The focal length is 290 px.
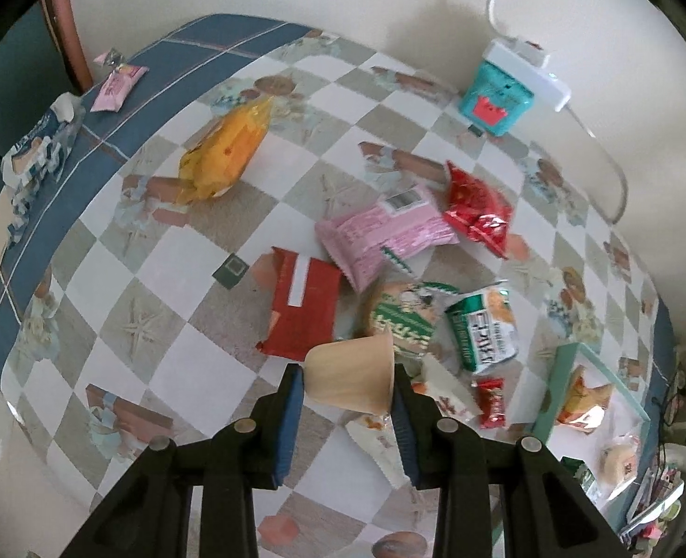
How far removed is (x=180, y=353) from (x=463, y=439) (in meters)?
0.19

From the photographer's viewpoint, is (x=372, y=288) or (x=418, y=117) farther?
(x=418, y=117)

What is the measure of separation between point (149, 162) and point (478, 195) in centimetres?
31.4

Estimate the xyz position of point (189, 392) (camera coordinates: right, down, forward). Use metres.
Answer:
(-0.110, 0.079, 0.173)

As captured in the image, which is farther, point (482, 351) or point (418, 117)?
point (418, 117)

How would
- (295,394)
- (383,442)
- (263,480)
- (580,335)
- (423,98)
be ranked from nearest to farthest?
(263,480), (295,394), (383,442), (580,335), (423,98)

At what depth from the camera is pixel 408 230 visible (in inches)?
7.89

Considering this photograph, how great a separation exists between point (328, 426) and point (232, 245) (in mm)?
153

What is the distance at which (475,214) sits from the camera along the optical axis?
8.49 inches

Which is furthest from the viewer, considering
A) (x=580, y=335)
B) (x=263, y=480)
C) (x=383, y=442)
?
(x=580, y=335)

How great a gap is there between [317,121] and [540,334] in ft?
1.03

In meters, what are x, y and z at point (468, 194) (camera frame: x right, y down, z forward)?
(0.112, -0.077, 0.233)

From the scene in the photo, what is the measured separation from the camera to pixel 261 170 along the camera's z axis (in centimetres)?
23.8

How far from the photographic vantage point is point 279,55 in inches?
11.97

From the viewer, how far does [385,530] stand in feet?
0.52

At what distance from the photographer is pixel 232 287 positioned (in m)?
0.20

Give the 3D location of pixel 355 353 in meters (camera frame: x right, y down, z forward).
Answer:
(0.005, 0.030, 0.113)

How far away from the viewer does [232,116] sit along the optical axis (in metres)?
0.20

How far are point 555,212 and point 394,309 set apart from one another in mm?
290

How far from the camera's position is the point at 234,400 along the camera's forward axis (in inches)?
6.99

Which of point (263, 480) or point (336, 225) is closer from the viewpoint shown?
point (263, 480)

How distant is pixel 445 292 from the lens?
7.73 inches

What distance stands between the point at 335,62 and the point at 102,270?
0.37m
